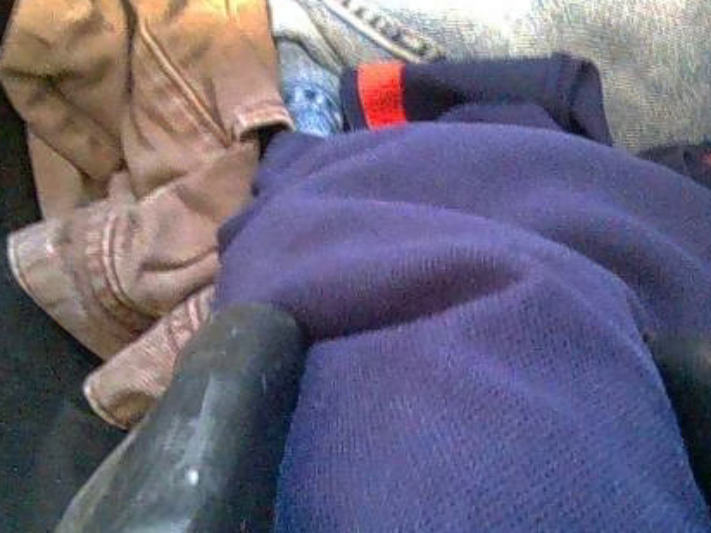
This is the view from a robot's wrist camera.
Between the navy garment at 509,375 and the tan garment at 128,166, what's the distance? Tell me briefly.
Just about 6.5 inches.
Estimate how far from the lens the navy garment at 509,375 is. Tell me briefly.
The depth is 3.2 inches.
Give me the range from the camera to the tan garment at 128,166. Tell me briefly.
8.5 inches or so.
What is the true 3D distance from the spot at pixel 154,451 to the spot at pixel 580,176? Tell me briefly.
About 3.6 inches, straight-line.
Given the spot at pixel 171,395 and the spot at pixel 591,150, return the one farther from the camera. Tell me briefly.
The spot at pixel 591,150, by depth.
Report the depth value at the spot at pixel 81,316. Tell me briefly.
Depth: 7.8 inches.
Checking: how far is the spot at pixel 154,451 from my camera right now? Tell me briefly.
Roughly 2.7 inches from the viewpoint.
